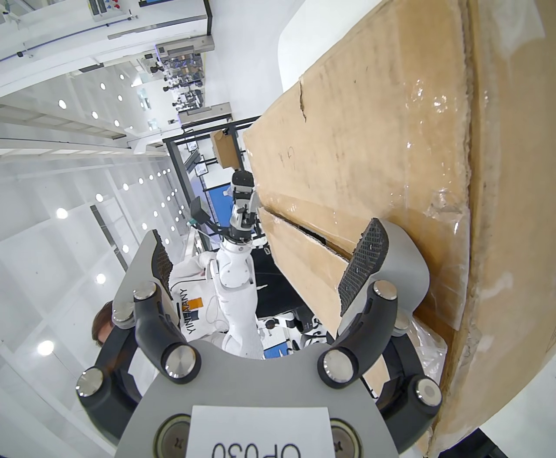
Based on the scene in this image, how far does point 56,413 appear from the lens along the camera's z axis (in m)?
3.110

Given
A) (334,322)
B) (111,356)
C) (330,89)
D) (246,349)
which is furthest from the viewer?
(246,349)

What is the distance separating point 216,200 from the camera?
3.405m

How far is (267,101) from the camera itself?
7.810ft

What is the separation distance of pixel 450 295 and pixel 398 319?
2.6 centimetres

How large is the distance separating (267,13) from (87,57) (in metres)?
2.985

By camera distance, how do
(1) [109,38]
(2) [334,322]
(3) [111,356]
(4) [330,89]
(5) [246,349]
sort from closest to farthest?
(3) [111,356] < (4) [330,89] < (2) [334,322] < (5) [246,349] < (1) [109,38]

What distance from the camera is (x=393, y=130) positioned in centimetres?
8.0

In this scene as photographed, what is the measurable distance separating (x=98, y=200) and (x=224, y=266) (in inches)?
235.53

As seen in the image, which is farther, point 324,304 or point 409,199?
point 324,304

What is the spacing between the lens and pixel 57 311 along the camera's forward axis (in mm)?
3678

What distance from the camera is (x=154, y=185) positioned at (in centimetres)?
603.8

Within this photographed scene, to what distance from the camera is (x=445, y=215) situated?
0.070 m

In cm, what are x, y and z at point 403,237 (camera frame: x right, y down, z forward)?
(5.7, 0.7, 8.3)

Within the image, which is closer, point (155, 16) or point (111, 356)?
point (111, 356)

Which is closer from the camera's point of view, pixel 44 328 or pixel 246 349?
pixel 246 349

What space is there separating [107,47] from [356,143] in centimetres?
455.4

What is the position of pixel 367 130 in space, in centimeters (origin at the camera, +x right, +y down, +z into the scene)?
(4.6, -4.1, 9.2)

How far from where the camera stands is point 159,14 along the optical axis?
312.4cm

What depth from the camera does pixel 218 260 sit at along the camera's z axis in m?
0.529

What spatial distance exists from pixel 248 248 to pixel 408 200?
442 mm

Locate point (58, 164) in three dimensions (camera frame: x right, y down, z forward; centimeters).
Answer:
(-435.6, -119.9, 413.7)

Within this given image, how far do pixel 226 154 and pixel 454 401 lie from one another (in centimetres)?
133.5
